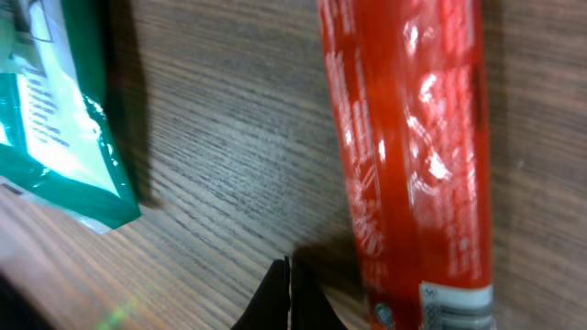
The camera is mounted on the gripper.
Let me know the depth of the spot at (166, 25).
A. 21 millimeters B. 35 millimeters C. 93 millimeters D. 57 millimeters
C.
Let me know the depth of the counter @ (221, 137).
A. 96 millimeters B. 51 millimeters
A.
Let me know the depth of the red tube @ (413, 156).
A. 203 millimeters B. 134 millimeters C. 89 millimeters D. 59 millimeters
D.
Let me know the depth of the spot at (266, 297).
A. 67 millimeters B. 47 millimeters C. 34 millimeters
A.
